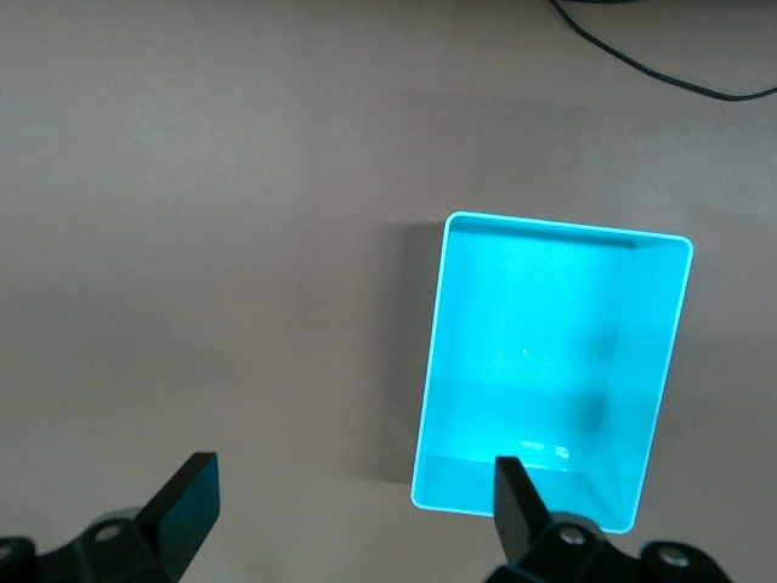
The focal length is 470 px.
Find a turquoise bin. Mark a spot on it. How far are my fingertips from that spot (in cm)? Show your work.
Where the fingertips would meet: at (360, 464), depth ≈ 16.4 cm
Turquoise bin: at (556, 315), depth ≈ 53.9 cm
Ahead = object depth − fingertip depth = 53.9 − 16.4 = 37.5 cm
Right of the fingertips ≈ 20.1 cm
Down from the fingertips ≈ -3.5 cm
Straight-line distance = √(ahead² + right² + down²) = √(37.5² + 20.1² + (-3.5)²) = 42.7 cm
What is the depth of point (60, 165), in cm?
55.1
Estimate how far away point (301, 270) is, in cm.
55.2
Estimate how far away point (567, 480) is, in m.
0.544
